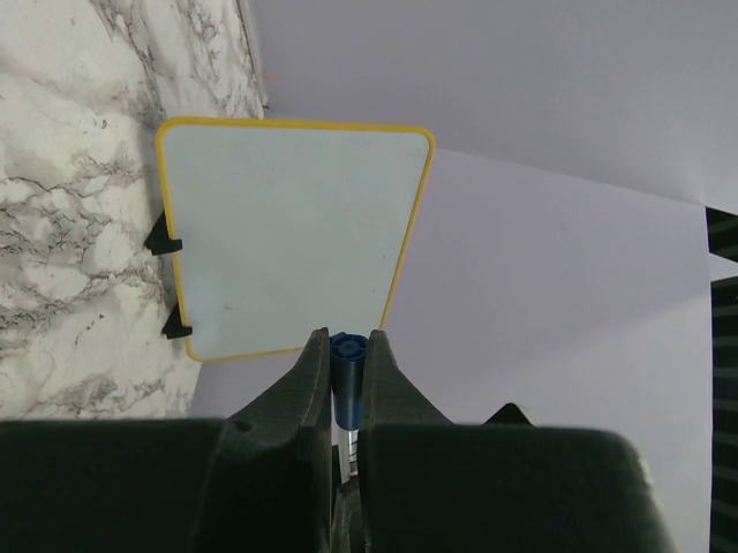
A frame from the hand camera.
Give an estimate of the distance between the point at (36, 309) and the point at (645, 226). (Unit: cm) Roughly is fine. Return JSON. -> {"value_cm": 101}
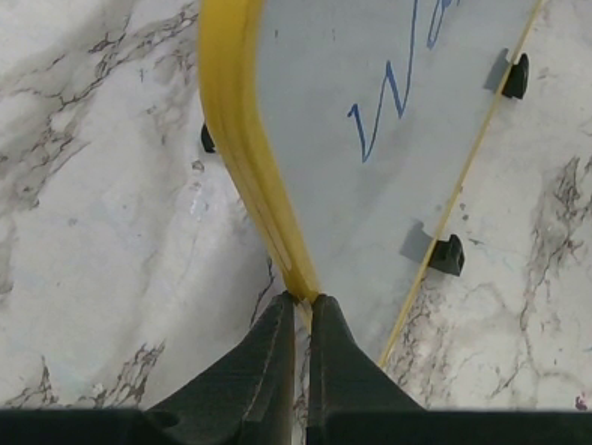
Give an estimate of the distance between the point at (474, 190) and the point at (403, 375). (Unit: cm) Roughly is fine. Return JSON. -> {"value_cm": 13}
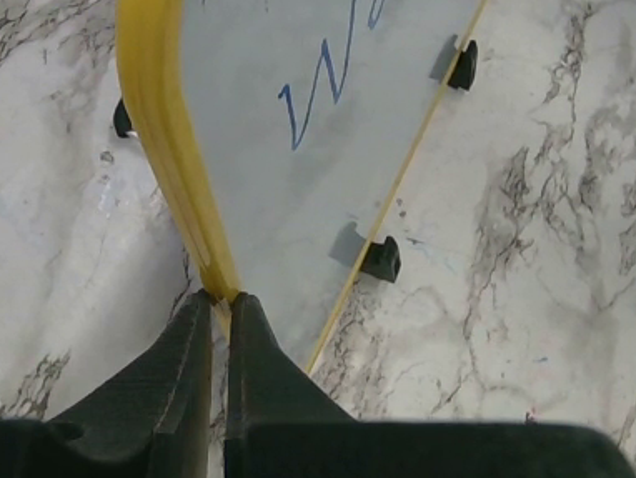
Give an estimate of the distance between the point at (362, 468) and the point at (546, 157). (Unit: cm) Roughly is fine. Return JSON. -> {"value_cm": 44}
